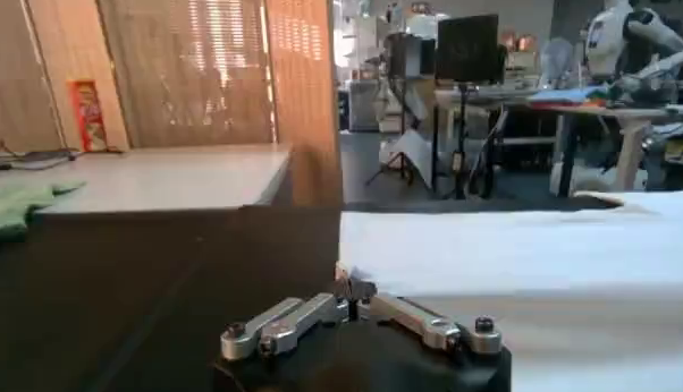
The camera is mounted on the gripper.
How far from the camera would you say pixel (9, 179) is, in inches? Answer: 31.4 in from the camera.
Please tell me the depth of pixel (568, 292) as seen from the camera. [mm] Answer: Roughly 326 mm from the viewpoint.
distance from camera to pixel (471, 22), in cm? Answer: About 208.9 cm.
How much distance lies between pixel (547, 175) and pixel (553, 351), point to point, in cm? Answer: roughly 375.1 cm
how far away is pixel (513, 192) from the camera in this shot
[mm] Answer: Maybe 3172 mm.
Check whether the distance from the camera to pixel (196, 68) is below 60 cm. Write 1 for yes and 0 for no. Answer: 0
